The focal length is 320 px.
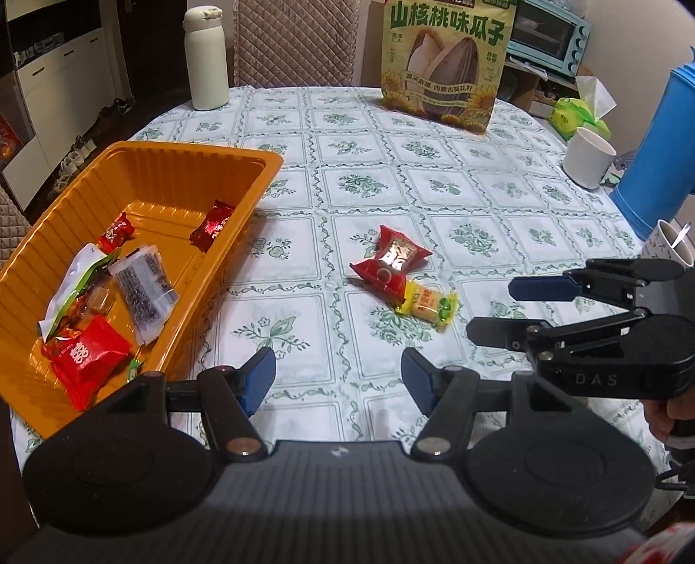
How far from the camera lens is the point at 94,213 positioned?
26.0 cm

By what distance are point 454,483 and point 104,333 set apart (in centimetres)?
24.4

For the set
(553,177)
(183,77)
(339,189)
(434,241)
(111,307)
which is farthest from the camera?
(183,77)

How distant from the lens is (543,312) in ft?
0.845

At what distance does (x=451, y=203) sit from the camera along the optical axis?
13.43 inches

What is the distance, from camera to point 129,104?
2.138m

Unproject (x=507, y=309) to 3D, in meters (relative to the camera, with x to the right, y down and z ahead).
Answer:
(0.148, 0.031, 0.257)

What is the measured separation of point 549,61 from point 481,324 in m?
1.371

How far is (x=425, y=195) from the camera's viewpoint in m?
0.345

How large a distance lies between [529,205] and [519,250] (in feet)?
0.317

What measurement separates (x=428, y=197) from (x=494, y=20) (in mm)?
304

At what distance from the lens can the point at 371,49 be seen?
1.067m

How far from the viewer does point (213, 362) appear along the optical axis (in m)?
0.211

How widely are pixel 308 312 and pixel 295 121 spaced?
323mm

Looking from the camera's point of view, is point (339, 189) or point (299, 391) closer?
point (299, 391)

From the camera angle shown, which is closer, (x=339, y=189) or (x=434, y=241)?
(x=434, y=241)

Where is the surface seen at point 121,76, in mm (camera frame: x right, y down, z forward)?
(-1970, -1793, 2014)

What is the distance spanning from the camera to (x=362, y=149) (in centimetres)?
39.8

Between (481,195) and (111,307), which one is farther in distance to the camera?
(481,195)

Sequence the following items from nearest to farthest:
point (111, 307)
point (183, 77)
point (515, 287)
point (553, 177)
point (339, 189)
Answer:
point (515, 287)
point (111, 307)
point (339, 189)
point (553, 177)
point (183, 77)

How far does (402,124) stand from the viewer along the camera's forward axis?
461 millimetres

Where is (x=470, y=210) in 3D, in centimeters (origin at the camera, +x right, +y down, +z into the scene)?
(14.6, -7.2, 33.7)

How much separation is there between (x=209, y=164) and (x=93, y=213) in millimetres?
139
